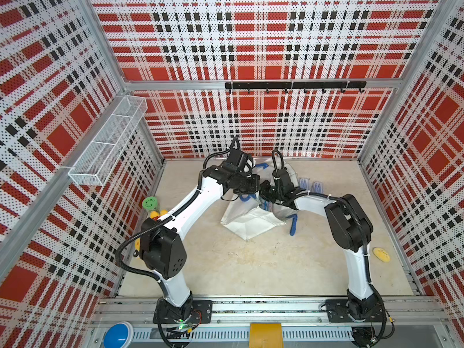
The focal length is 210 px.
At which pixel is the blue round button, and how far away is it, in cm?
(122, 330), 70.2 cm
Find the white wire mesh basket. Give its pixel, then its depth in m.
(93, 167), 0.695 m
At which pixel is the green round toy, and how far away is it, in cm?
(150, 203), 99.5 cm
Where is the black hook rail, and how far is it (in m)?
(267, 85), 0.885 m
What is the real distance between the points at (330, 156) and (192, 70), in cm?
87.1
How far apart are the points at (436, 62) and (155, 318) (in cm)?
134.9
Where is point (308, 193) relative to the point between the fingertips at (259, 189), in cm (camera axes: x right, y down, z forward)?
15.5, 0.7, -13.7
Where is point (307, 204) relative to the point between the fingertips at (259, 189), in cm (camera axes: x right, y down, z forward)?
15.0, 4.3, -14.2
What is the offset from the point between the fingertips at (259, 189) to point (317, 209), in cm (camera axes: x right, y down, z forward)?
17.2, 5.3, -18.8
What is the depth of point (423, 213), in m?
0.829
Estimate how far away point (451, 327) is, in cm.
71.9
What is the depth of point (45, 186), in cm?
57.8
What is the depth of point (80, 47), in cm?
70.8
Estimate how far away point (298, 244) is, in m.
0.915
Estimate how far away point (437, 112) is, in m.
0.772
